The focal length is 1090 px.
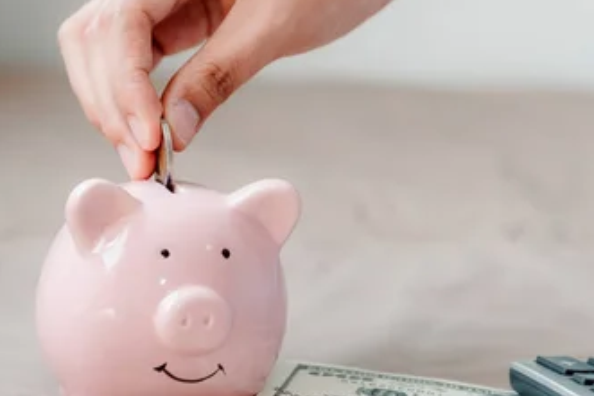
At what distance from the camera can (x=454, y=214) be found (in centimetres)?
99

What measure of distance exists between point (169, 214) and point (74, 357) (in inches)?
3.0

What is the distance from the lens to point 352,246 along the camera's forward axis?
36.1 inches

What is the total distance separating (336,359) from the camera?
2.17 ft

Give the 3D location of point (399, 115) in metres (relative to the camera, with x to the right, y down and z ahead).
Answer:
(0.11, -0.09, 1.21)

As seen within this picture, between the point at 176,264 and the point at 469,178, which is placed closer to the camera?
the point at 176,264

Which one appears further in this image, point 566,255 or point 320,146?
point 320,146

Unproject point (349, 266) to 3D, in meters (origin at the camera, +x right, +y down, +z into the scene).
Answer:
(0.04, 0.05, 0.87)

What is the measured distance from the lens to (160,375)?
489 mm

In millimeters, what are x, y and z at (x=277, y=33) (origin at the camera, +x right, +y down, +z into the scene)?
(-12, -99, 657)

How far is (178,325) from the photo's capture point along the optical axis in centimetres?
48

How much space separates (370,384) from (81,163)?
0.55 m

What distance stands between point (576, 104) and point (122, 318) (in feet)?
2.80

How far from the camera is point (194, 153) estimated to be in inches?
43.1

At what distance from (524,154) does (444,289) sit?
12.9 inches

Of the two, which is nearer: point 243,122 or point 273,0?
point 273,0

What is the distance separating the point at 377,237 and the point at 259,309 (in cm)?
45

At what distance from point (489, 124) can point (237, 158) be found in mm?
291

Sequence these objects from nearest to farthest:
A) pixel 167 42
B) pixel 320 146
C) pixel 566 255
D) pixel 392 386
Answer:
pixel 392 386 → pixel 167 42 → pixel 566 255 → pixel 320 146

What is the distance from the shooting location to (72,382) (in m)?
0.50

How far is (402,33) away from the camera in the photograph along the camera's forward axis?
4.55ft

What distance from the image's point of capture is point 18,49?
141 centimetres

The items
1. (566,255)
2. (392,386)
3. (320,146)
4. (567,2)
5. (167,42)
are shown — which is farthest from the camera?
(567,2)
